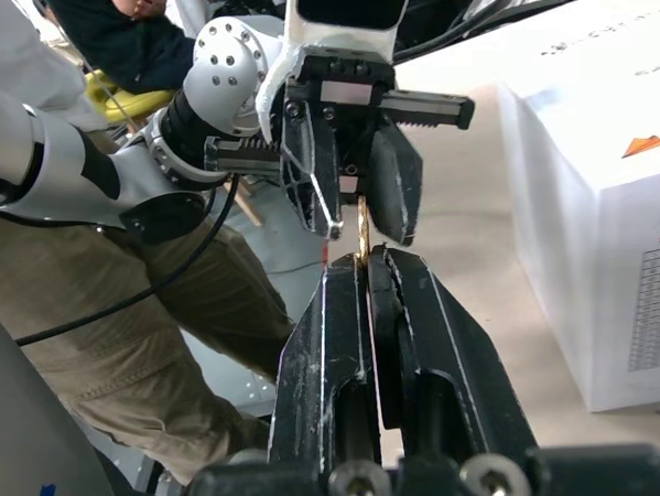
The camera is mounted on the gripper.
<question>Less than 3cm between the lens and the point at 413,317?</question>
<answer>nope</answer>
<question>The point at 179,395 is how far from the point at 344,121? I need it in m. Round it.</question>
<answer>Roughly 0.57m in a straight line.</answer>
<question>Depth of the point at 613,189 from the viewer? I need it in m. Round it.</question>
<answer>Depth: 0.14m.</answer>
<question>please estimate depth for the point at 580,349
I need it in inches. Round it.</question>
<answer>The point at 580,349 sits about 8in away.</answer>
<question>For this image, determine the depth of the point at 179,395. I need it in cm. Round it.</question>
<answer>It's about 63cm away.</answer>
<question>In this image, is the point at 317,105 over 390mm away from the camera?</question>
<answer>nope</answer>
